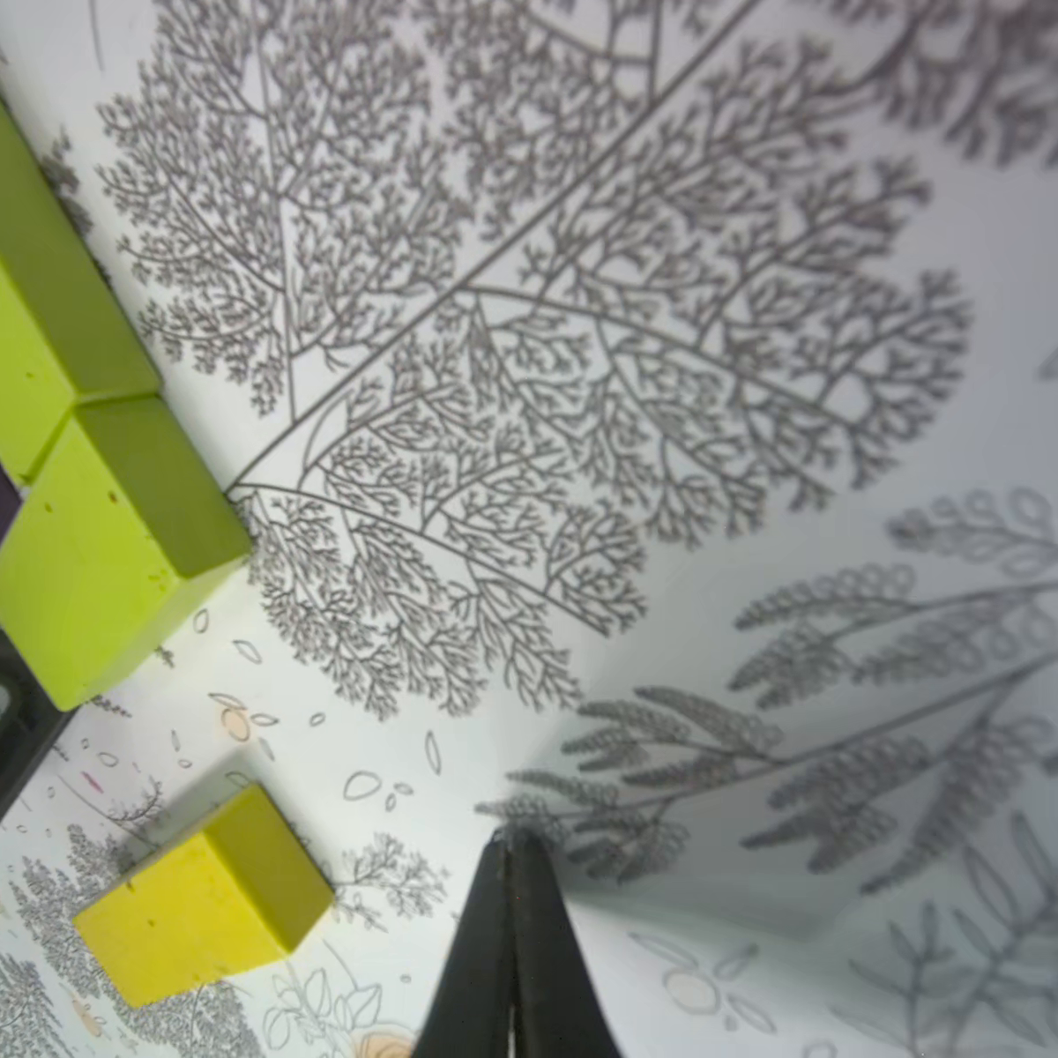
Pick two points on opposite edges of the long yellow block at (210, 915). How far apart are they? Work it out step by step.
True span ≈ 3.0 cm
Endpoints: (161, 851), (252, 970)
Span in the image = sqrt((252 - 161)^2 + (970 - 851)^2) = 150 px
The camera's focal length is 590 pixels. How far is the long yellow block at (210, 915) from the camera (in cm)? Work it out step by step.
Depth = focal length * true span / span in the image = 590 * 3.0 / 150 = 11.8 cm
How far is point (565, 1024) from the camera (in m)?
0.061
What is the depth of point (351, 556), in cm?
9.4
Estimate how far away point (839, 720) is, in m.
0.068
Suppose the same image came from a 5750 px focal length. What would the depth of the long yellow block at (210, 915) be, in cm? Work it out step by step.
Depth = focal length * true span / span in the image = 5750 * 3.0 / 150 = 115.0 cm
